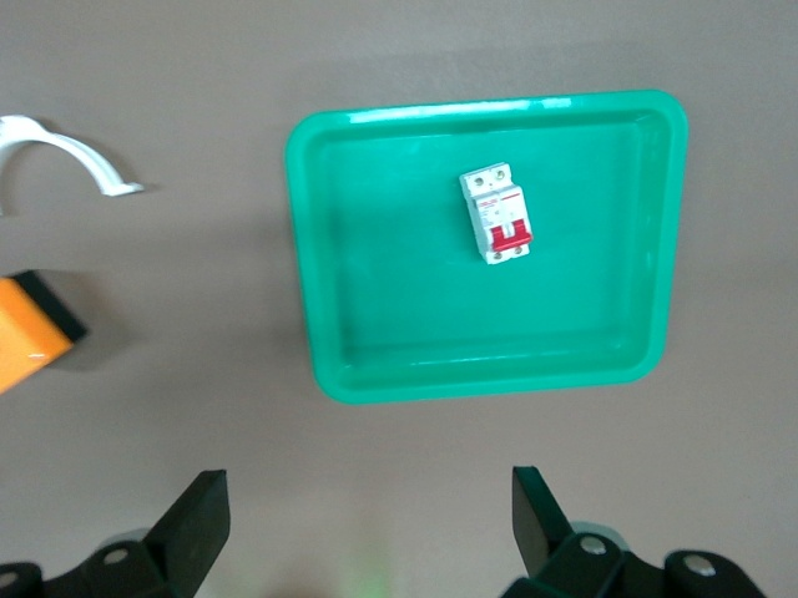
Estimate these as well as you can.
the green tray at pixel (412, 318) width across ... 33.0 centimetres
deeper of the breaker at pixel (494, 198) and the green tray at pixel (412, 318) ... The green tray
